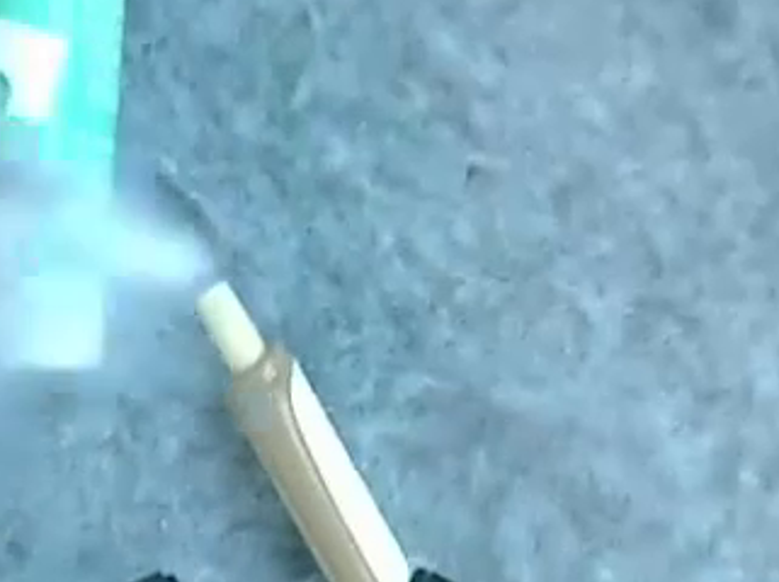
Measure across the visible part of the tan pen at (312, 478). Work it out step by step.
Real size ≈ 1.1 cm
Edge pixels: (282, 496), (347, 459)
Apparent size = √((347 - 282)² + (496 - 459)²) = 75 px
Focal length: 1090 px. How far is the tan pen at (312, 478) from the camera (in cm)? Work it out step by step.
Depth = focal length × real size / apparent size = 1090 × 1.1 / 75 = 16.0 cm
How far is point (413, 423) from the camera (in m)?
0.160
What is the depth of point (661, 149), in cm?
16.0
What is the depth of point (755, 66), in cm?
16.1
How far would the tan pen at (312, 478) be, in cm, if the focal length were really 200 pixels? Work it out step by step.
Depth = focal length × real size / apparent size = 200 × 1.1 / 75 = 2.9 cm
